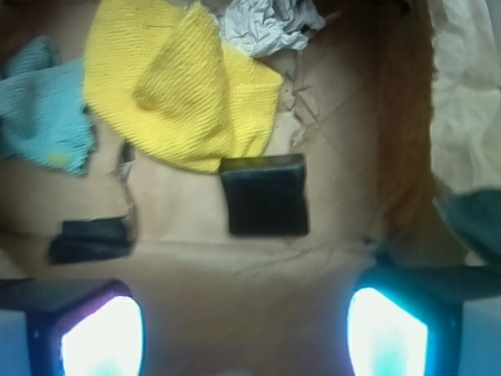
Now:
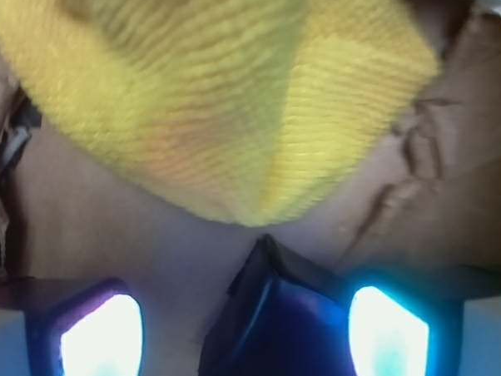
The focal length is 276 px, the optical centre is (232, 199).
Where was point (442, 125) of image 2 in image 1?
[307, 99]
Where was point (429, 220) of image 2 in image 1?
[320, 143]
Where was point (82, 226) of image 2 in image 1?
[164, 198]
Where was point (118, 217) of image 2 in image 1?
[179, 188]
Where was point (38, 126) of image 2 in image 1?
[134, 160]
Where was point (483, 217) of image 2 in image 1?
[349, 132]
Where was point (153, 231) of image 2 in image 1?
[197, 189]
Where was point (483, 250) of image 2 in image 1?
[359, 147]
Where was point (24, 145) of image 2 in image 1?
[130, 169]
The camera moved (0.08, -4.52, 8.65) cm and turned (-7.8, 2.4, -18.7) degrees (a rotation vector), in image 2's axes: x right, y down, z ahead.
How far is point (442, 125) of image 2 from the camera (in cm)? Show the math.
Same point in image 1: (307, 99)
Lens distortion: too large to triangulate
Estimated depth: about 7.3 cm
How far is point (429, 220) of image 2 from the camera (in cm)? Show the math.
Same point in image 1: (320, 143)
Lens distortion: too large to triangulate
Estimated depth: about 7.9 cm
